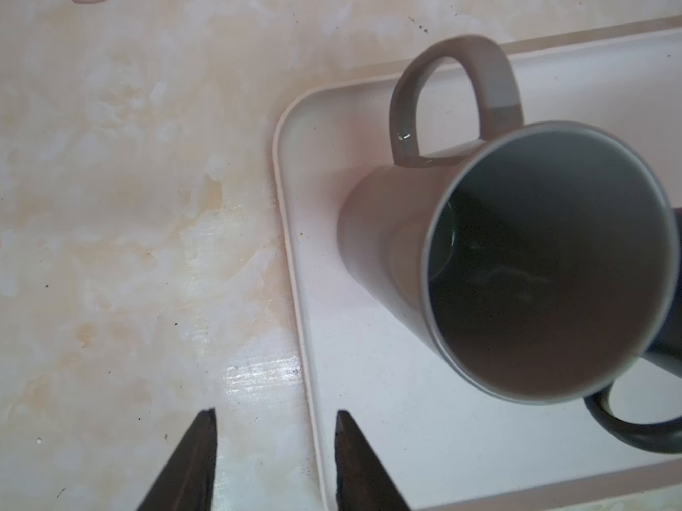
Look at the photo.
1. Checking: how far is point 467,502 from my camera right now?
10.2 inches.
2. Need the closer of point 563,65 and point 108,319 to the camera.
Point 108,319.
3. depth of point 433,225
4.0 inches.
